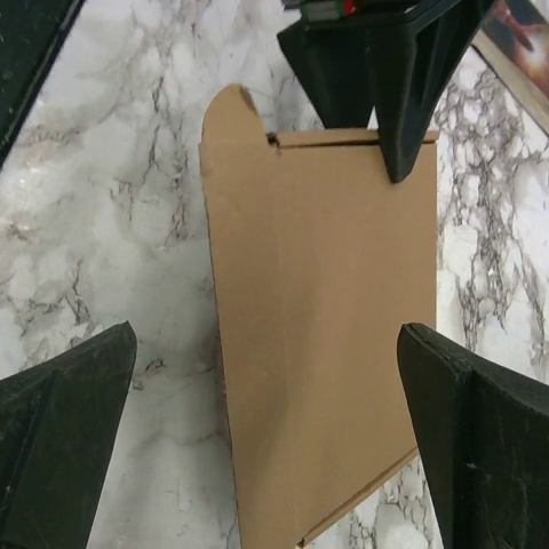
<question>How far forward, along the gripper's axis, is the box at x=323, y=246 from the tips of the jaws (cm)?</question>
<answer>5.9 cm.</answer>
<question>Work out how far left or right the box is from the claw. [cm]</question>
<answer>2.5 cm to the right.</answer>
